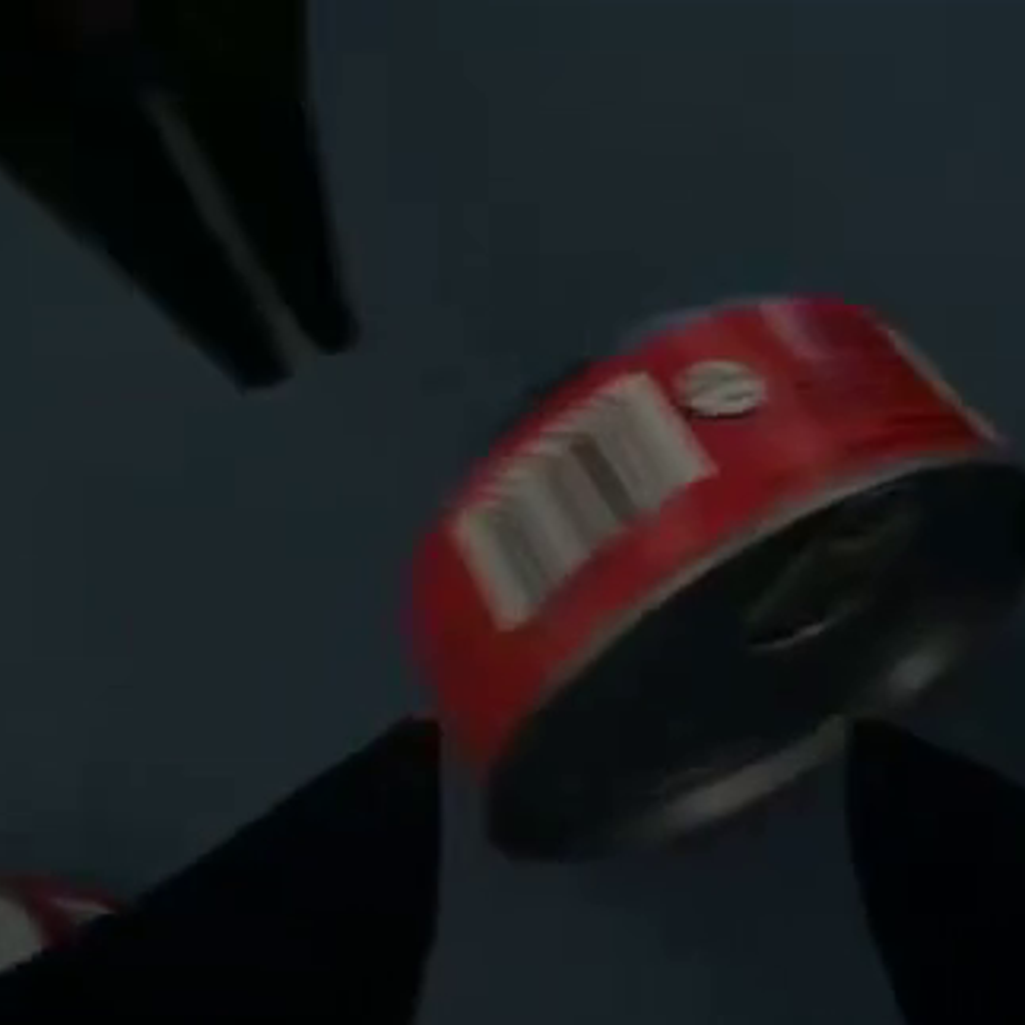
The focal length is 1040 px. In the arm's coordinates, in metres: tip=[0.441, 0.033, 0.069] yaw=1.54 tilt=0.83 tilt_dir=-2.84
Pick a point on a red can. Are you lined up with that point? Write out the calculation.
Red can: at (715, 556)
Going straight down, the gripper lands at: (758, 856)
Gap right in the picture ≈ 0.011 m, after correcting for the viewing angle (in raw pixels, the point is left of the landing spot)
Gap up in the picture ≈ 0.016 m
Picture right, in the arm's axes = (cos(yaw), sin(yaw)) = (cos(1.54), sin(1.54)) = (0.031, 1.000)
Picture up, in the arm's axes = (-sin(yaw), cos(yaw)) = (-1.000, 0.031)
Move = gap right * picture right + gap up * picture up = 0.011 * (0.031, 1.000) + 0.016 * (-1.000, 0.031) = (-0.016, 0.011) m
Goal = tip + move = (0.441, 0.033) + (-0.016, 0.011) = (0.425, 0.044) m
Distance to move = sqrt((-0.016)^2 + 0.011^2) = 0.019 m
Lined up (within 0.02 m)? 0.019 < 0.02, so yes
